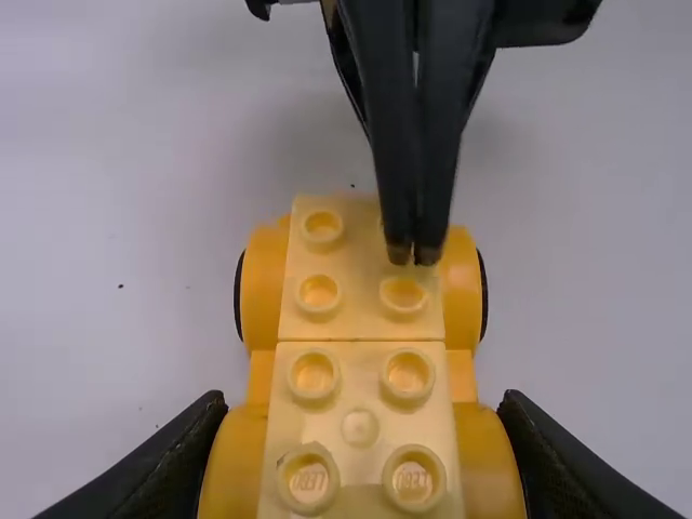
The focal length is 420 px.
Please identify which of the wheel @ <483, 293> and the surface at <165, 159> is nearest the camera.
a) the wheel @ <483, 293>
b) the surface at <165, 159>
a)
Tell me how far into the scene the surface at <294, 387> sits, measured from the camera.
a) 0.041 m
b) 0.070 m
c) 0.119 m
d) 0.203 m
b)
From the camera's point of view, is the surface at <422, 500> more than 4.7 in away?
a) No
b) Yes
a)
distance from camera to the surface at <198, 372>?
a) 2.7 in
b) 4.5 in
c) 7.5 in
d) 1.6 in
b)
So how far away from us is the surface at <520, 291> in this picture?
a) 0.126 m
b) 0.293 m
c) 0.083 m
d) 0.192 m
a)
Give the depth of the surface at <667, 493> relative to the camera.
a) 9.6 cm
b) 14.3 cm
a)
